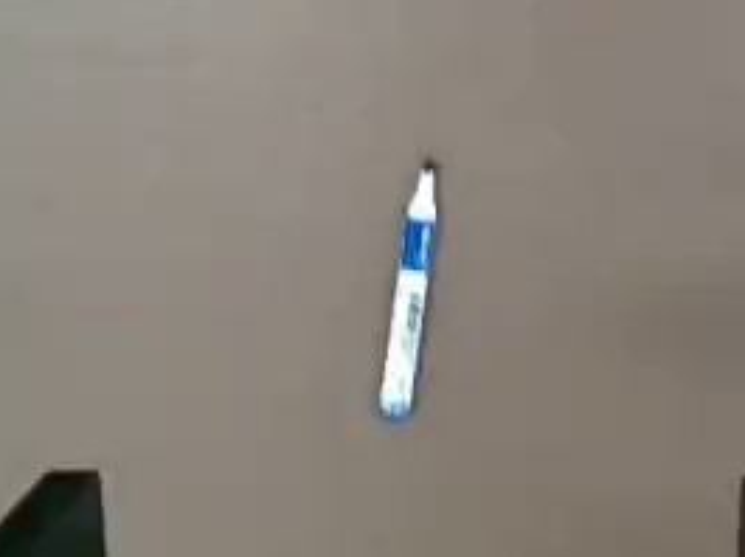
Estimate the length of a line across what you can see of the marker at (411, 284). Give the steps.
Actual size ~ 13.6 cm
Edges: (394, 420), (428, 161)
Size in pixels = sqrt((428 - 394)**2 + (420 - 161)**2) = 261 px
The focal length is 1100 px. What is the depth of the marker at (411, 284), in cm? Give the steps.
Depth = focal length * actual size / size in pixels = 1100 * 13.6 / 261 = 57.3 cm
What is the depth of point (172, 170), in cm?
57.5
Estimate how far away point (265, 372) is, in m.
0.579
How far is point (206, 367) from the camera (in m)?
0.580
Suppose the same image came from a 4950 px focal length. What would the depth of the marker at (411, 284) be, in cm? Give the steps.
Depth = focal length * actual size / size in pixels = 4950 * 13.6 / 261 = 257.9 cm
